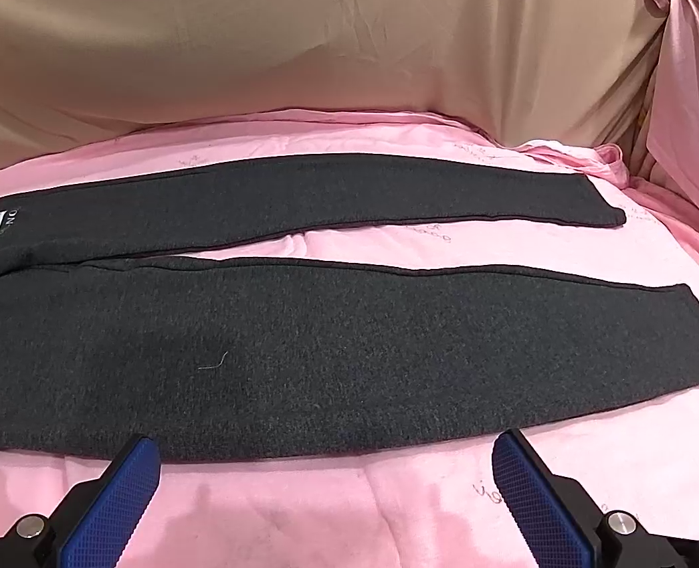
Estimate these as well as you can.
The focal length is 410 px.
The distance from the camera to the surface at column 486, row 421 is 193 mm.
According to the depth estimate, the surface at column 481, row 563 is 136 mm from the camera.
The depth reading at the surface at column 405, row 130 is 527 mm.
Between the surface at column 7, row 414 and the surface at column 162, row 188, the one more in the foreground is the surface at column 7, row 414.
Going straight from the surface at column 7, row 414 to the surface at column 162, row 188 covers 282 mm.
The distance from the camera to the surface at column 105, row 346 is 216 mm.
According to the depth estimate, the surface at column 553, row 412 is 198 mm from the camera.
